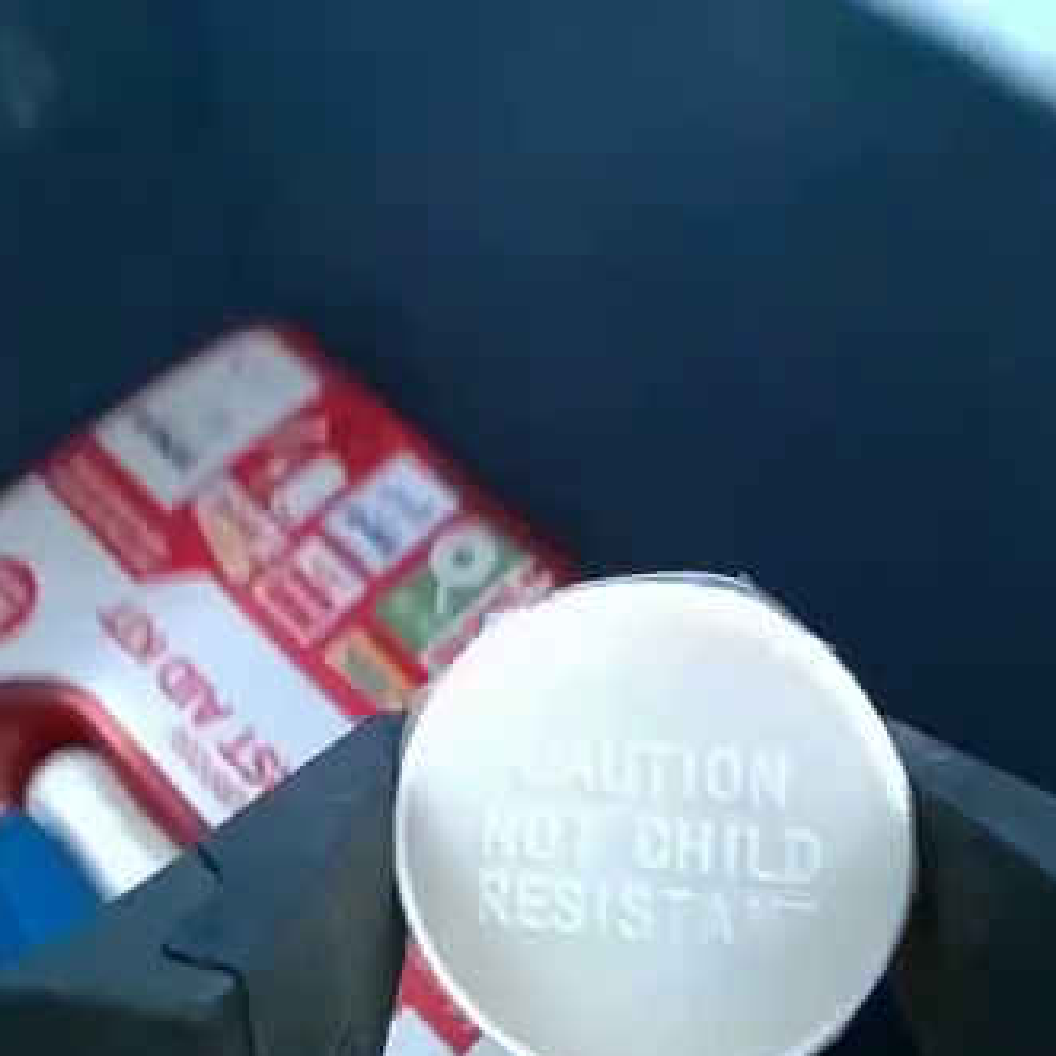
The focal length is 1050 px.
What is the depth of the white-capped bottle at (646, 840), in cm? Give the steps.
True span ≈ 4.5 cm
Edges: (397, 840), (914, 840)
Span in the image = 914 - 397 = 517 px
Distance from the camera = focal length · true span / span in the image = 1050 · 4.5 / 517 = 9.1 cm
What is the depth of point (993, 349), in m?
0.191
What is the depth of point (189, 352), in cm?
35.4
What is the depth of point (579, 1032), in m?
0.091
